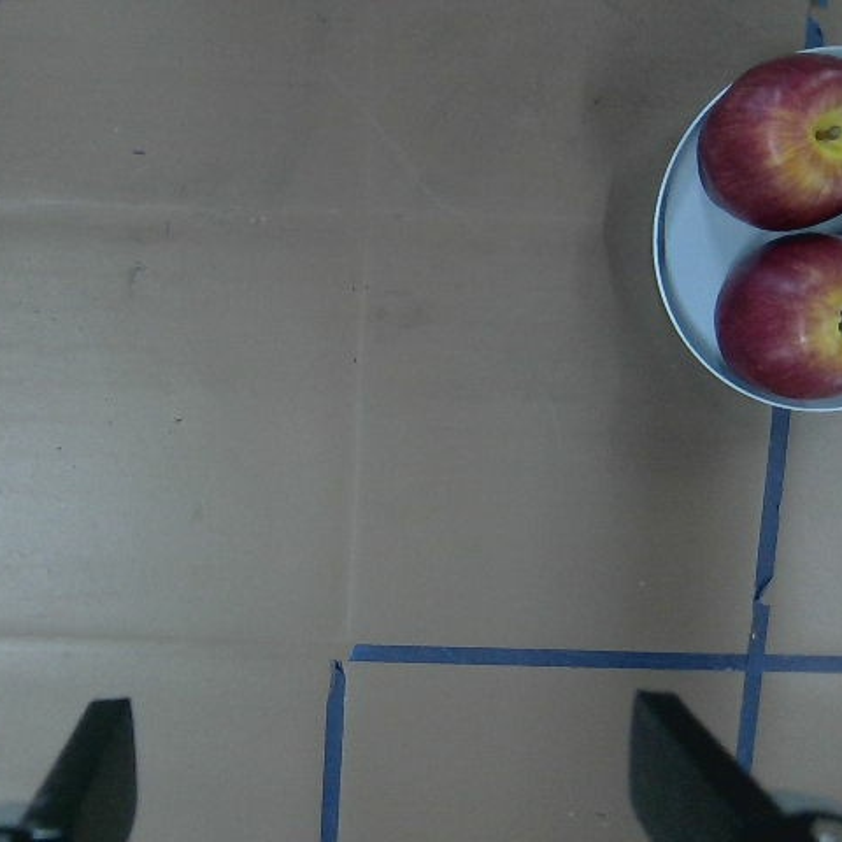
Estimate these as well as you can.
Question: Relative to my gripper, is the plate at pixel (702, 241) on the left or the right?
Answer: Right, I think.

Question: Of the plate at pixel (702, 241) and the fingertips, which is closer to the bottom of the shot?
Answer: The fingertips are closer to the bottom edge than the plate at pixel (702, 241).

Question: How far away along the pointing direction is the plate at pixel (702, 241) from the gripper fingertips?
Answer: Looks like 27.7 cm.

